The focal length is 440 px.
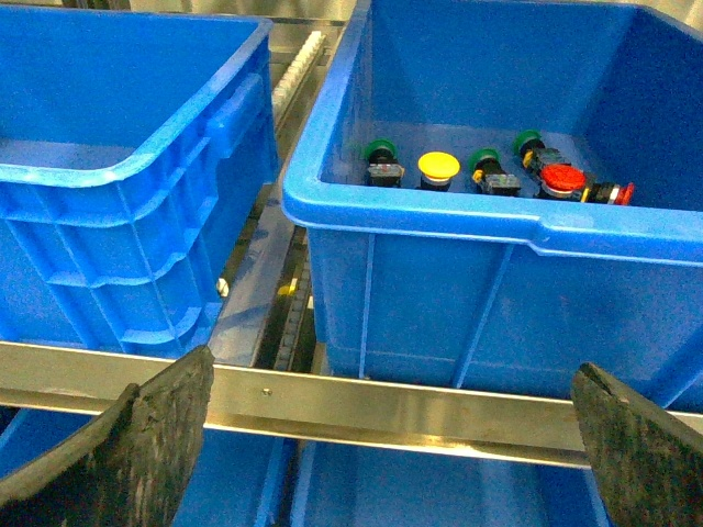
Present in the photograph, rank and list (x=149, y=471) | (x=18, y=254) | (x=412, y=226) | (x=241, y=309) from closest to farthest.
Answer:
(x=149, y=471) < (x=412, y=226) < (x=18, y=254) < (x=241, y=309)

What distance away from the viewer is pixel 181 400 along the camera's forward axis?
3.32 inches

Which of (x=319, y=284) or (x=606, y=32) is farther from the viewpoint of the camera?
(x=606, y=32)

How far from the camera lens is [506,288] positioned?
22.3cm

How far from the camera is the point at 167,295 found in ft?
0.93

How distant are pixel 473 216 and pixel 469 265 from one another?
0.04 metres

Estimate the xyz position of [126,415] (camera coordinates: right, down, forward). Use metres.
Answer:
(-0.039, 0.025, 0.076)

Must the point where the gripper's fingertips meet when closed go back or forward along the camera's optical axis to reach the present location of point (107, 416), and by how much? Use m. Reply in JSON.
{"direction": "back", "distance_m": 0.028}

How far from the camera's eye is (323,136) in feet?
0.78

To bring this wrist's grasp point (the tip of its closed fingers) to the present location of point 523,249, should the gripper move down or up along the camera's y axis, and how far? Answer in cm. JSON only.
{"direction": "up", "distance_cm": 3.1}

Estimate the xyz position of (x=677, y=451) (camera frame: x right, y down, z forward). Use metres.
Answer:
(0.055, 0.031, 0.073)

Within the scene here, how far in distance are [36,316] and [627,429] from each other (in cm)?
34.7

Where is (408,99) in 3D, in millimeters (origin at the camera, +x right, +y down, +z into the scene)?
(79, -239, 613)

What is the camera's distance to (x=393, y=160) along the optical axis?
50.2cm

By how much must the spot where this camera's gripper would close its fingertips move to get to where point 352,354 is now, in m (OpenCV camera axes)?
(-0.009, 0.034, 0.188)

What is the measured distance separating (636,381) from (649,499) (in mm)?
229

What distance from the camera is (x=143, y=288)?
10.58 inches

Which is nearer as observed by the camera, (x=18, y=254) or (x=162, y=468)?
(x=162, y=468)

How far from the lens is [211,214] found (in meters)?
0.33

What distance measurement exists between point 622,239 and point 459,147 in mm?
434

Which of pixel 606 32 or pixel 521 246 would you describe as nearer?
pixel 521 246

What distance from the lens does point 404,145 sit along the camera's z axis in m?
0.58

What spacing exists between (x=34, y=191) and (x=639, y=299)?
30.8 cm

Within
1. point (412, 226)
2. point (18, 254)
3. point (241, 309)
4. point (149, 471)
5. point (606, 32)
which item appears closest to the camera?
point (149, 471)

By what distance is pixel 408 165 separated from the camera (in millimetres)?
537

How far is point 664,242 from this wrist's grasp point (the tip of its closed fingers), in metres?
0.14

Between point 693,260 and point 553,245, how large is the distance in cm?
5.8
